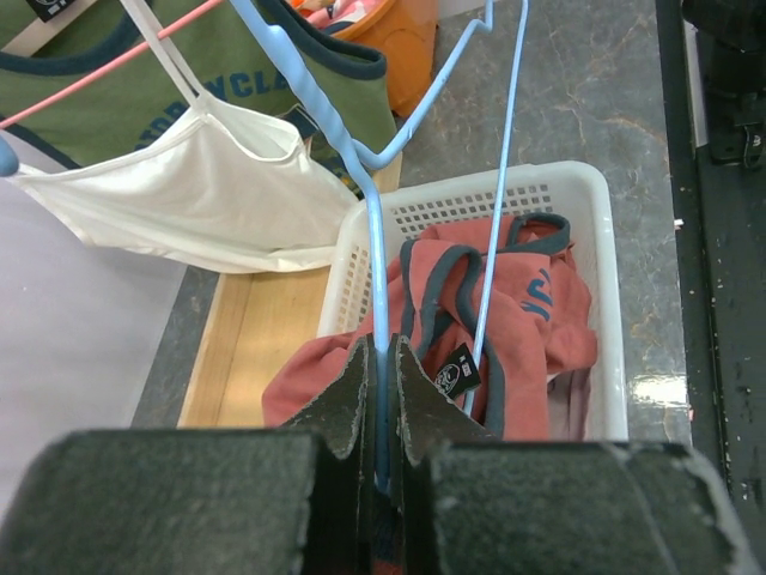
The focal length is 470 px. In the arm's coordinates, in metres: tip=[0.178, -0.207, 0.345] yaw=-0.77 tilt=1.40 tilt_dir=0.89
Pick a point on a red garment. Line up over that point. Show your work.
Red garment: at (539, 334)
Going straight down, the gripper lands at: (567, 472)
Gap right in the image ≈ 0.016 m (as if seen from straight overhead; perspective puts the point's pixel left of the landing spot)
Gap up in the image ≈ 0.078 m
Image right, in the arm's axes = (cos(yaw), sin(yaw)) = (cos(-0.77), sin(-0.77)) = (0.718, -0.696)
Image up, in the arm's axes = (-sin(yaw), cos(yaw)) = (0.696, 0.718)
Move = gap right · image right + gap up · image up = 0.016 · (0.718, -0.696) + 0.078 · (0.696, 0.718) = (0.066, 0.045) m
Target = tip + move = (0.178, -0.207) + (0.066, 0.045) = (0.244, -0.162) m
Length of the move = √(0.066² + 0.045²) = 0.080 m
Lined up already (within 0.02 m)? 0.080 ≥ 0.02, so no
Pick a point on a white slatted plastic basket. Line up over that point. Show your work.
White slatted plastic basket: at (567, 188)
Going straight down, the gripper lands at: (567, 472)
Gap right in the image ≈ 0.057 m
Gap up in the image ≈ 0.225 m
Image right, in the arm's axes = (cos(yaw), sin(yaw)) = (cos(-0.77), sin(-0.77)) = (0.718, -0.696)
Image up, in the arm's axes = (-sin(yaw), cos(yaw)) = (0.696, 0.718)
Move = gap right · image right + gap up · image up = 0.057 · (0.718, -0.696) + 0.225 · (0.696, 0.718) = (0.198, 0.122) m
Target = tip + move = (0.178, -0.207) + (0.198, 0.122) = (0.376, -0.085) m
Length of the move = √(0.198² + 0.122²) = 0.233 m
Lined up already (within 0.02 m)? 0.233 ≥ 0.02, so no
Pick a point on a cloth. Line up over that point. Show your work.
Cloth: at (228, 197)
Going straight down, the gripper lands at: (567, 472)
Gap right in the image ≈ -0.233 m
Gap up in the image ≈ 0.239 m
Image right, in the arm's axes = (cos(yaw), sin(yaw)) = (cos(-0.77), sin(-0.77)) = (0.718, -0.696)
Image up, in the arm's axes = (-sin(yaw), cos(yaw)) = (0.696, 0.718)
Move = gap right · image right + gap up · image up = -0.233 · (0.718, -0.696) + 0.239 · (0.696, 0.718) = (-0.001, 0.334) m
Target = tip + move = (0.178, -0.207) + (-0.001, 0.334) = (0.177, 0.127) m
Length of the move = √((-0.001)² + 0.334²) = 0.334 m
Lined up already (within 0.02 m)? 0.334 ≥ 0.02, so no
